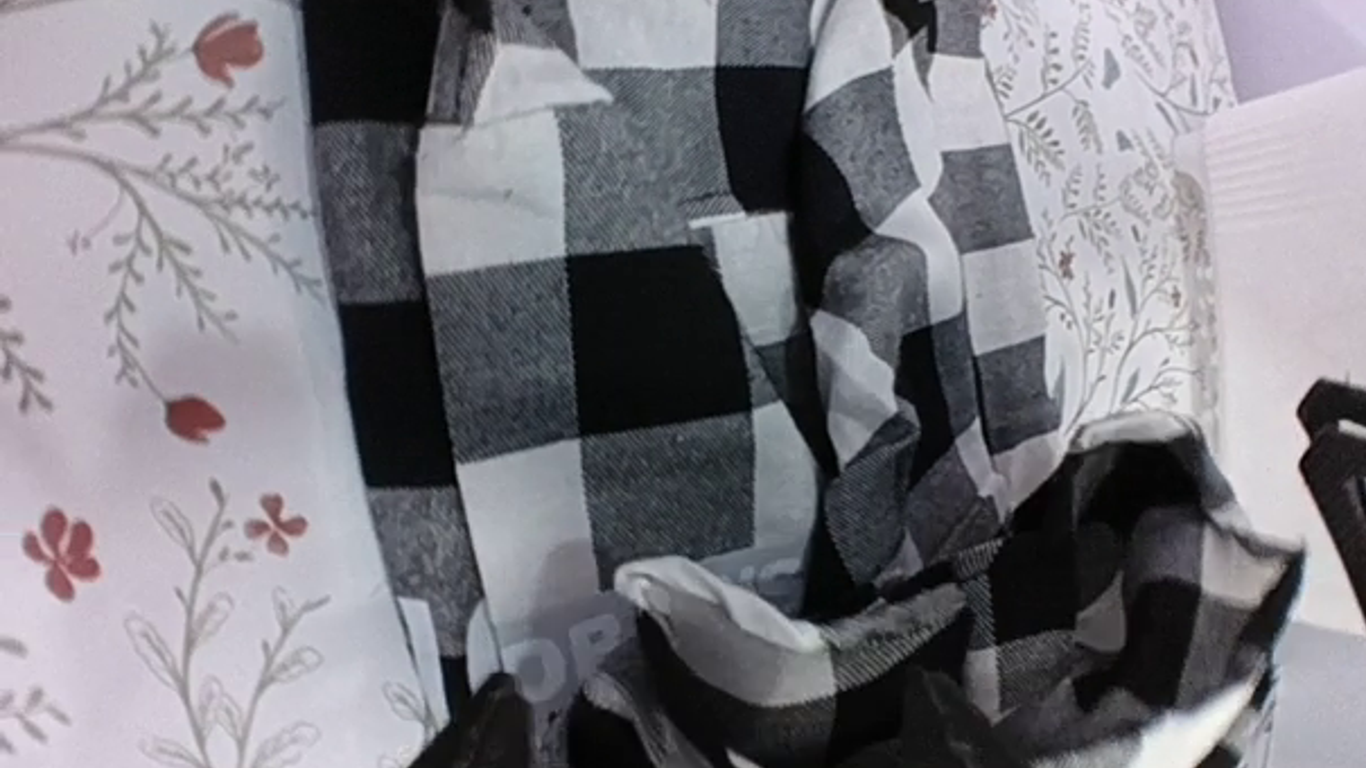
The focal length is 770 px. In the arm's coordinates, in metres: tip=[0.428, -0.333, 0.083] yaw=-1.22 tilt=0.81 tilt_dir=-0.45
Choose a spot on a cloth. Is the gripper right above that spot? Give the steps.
Cloth: pixel (673, 215)
Where the gripper would land: (532, 601)
Error right in the image ~ 0.025 m
Error up in the image ~ 0.078 m
Image right, in the arm's axes = (cos(yaw), sin(yaw)) = (cos(-1.22), sin(-1.22)) = (0.344, -0.939)
Image up, in the arm's axes = (-sin(yaw), cos(yaw)) = (0.939, 0.344)
Move = error right * image right + error up * image up = 0.025 * (0.344, -0.939) + 0.078 * (0.939, 0.344) = (0.082, 0.003) m
Target = tip + move = (0.428, -0.333) + (0.082, 0.003) = (0.510, -0.330) m
Distance to move = sqrt(0.082**2 + 0.003**2) = 0.082 m
Lined up (within 0.02 m)? 0.082 >= 0.02, so no
